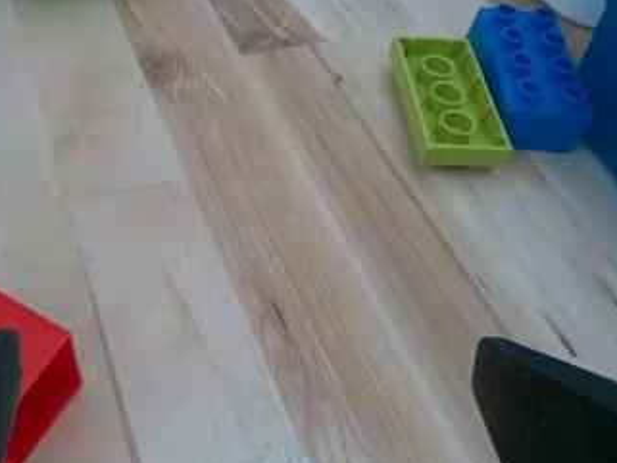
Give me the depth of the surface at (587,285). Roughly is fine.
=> Approximately 23 centimetres
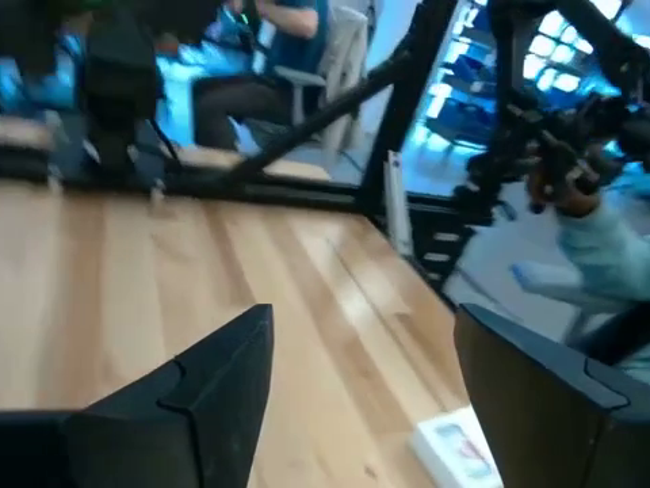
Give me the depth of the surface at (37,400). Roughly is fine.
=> Approximately 28 centimetres
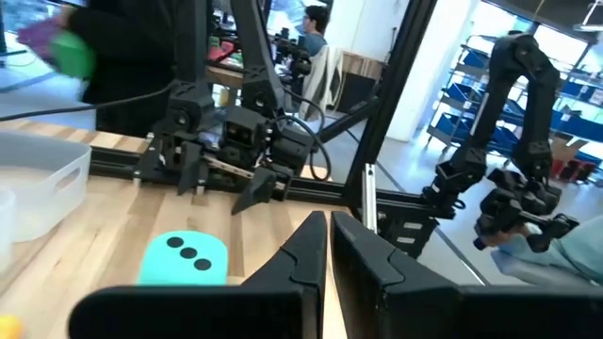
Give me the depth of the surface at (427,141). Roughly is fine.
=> Approximately 462 centimetres
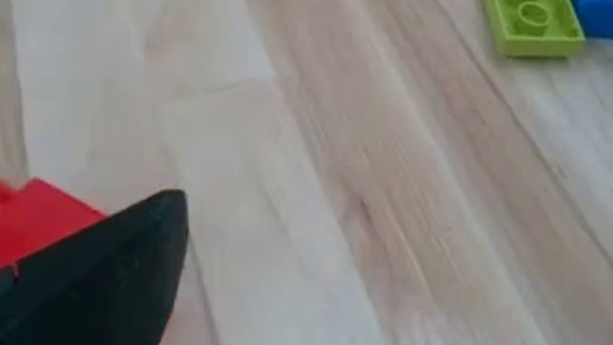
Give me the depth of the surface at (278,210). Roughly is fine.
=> Approximately 20 centimetres
